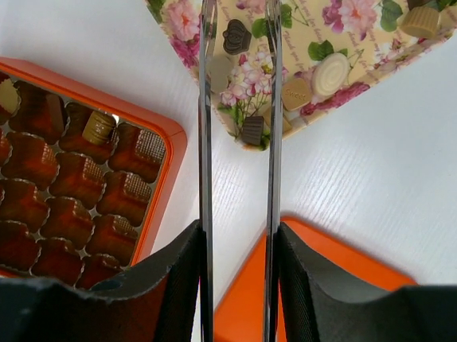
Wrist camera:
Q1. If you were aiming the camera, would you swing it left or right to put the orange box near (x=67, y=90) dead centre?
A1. Left.

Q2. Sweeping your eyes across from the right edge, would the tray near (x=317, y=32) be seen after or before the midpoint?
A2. Before.

